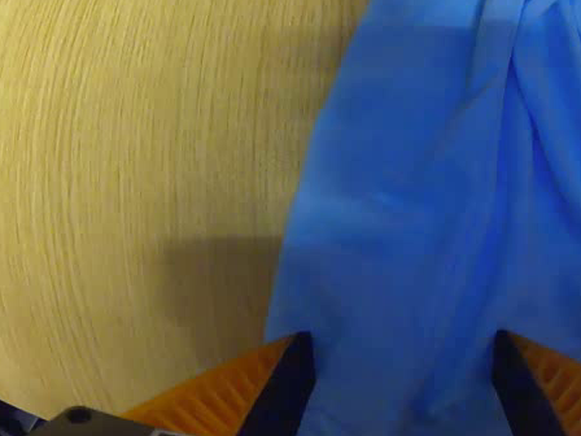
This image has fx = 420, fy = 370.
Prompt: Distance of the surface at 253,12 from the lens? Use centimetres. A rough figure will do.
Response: Approximately 14 cm.

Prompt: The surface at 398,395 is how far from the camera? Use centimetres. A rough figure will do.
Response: It's about 13 cm away.

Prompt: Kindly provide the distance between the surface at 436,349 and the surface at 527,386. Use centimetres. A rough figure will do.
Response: 3 cm or so.

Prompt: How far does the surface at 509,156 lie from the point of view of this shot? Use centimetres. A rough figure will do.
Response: Depth: 12 cm.

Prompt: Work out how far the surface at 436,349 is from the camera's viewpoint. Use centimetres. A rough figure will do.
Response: It's roughly 13 cm from the lens.

